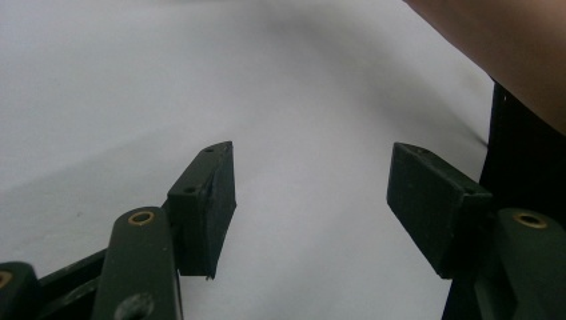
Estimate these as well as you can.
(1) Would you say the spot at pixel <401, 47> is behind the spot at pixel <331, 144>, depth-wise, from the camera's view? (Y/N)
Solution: Y.
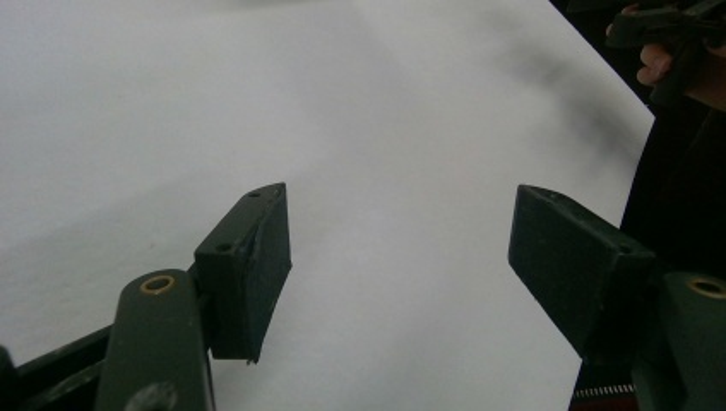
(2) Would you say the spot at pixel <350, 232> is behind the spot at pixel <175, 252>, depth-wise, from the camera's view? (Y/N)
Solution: Y.
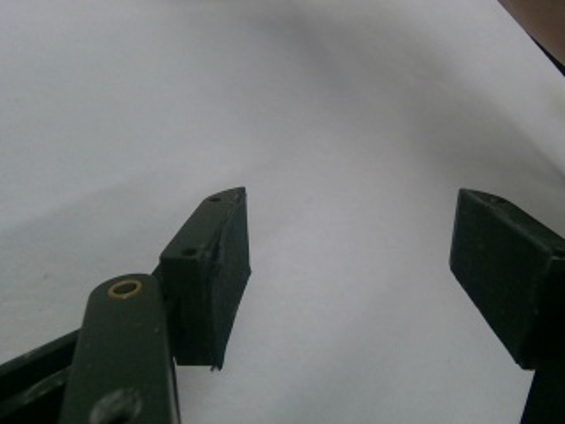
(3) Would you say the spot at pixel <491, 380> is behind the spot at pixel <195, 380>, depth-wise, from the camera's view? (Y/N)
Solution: Y.
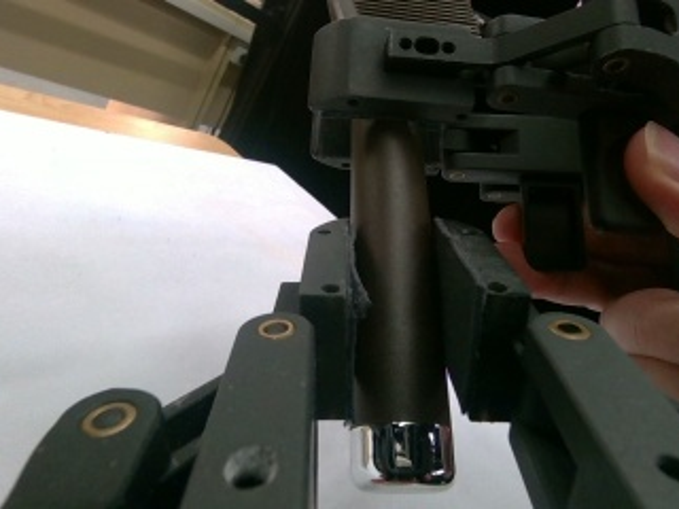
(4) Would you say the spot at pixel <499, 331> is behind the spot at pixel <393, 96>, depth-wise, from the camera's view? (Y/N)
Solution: N.
